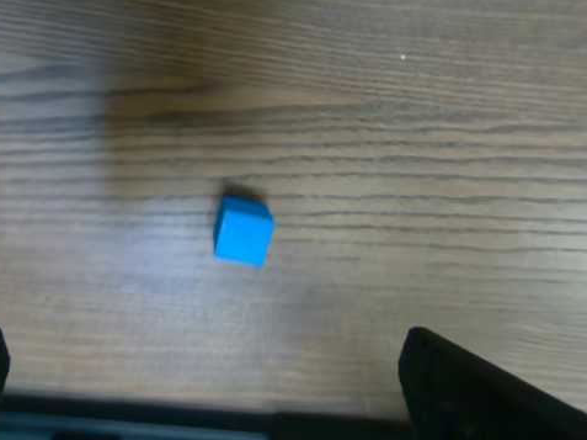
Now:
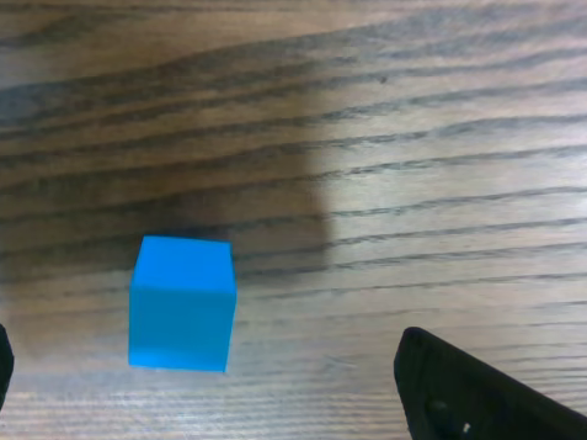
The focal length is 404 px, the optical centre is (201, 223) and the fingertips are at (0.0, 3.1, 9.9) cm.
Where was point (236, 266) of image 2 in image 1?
[269, 220]
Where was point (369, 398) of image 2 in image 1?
[334, 314]
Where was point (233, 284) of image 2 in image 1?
[271, 224]
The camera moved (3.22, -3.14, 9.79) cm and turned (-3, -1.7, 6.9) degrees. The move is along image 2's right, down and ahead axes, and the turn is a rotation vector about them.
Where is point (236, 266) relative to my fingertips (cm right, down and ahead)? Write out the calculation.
Match in image 1: (269, 220)
Lens distortion: small
Without the rotation = (269, 220) rotated by (3, 1.7, -6.9) degrees = (279, 190)
Disparity in y = 190 - 266 = -76 px
Pixels from centre = 190 - 223 = -33 px
Depth = (focal length * move down - pixels from centre * move ahead) / disparity = (404 * (-3.14) - (-33) * 9.79) / (-76) = (-1268.56 - (-323.07)) / (-76) = -945.49 / (-76) = 12.4 cm
Right of the camera = (x - centre x) * depth / focal length = (236 - 201) * 12.4 / 404 = 1.1 cm
Down from the camera = (y - centre y) * depth / focal length = (266 - 223) * 12.4 / 404 = 1.3 cm
From the fingertips = (right, down, depth) - fingertips = (1.1, 1.3, 12.4) - (0.0, 3.1, 9.9) = (1.1, -1.8, 2.5) cm
Would the fingertips close on that exact spot? no
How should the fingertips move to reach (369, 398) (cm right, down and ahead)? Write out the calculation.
Match in image 1: (334, 314)
Lens distortion: small
Without the rotation = (334, 314) rotated by (3, 1.7, -6.9) degrees = (355, 276)
Disparity in y = 276 - 398 = -122 px
Pixels from centre = 276 - 223 = 53 px
Depth = (focal length * move down - pixels from centre * move ahead) / disparity = (404 * (-3.14) - 53 * 9.79) / (-122) = (-1268.56 - 518.87) / (-122) = -1787.43 / (-122) = 14.7 cm
Right of the camera = (x - centre x) * depth / focal length = (369 - 201) * 14.7 / 404 = 6.1 cm
Down from the camera = (y - centre y) * depth / focal length = (398 - 223) * 14.7 / 404 = 6.4 cm
From the fingertips = (right, down, depth) - fingertips = (6.1, 6.4, 14.7) - (0.0, 3.1, 9.9) = (6.1, 3.3, 4.8) cm
Would the fingertips close on that exact spot? no
